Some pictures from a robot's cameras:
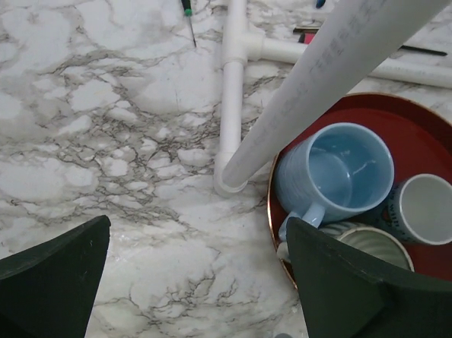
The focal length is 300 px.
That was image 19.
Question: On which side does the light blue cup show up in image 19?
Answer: Right

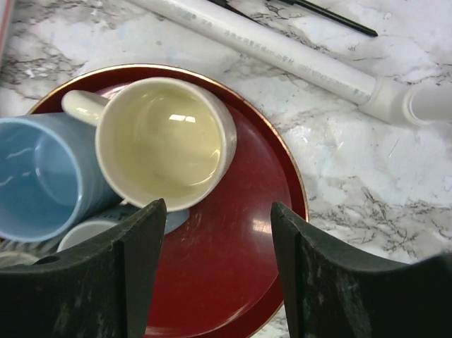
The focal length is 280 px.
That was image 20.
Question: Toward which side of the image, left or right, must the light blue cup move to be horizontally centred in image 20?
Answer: Right

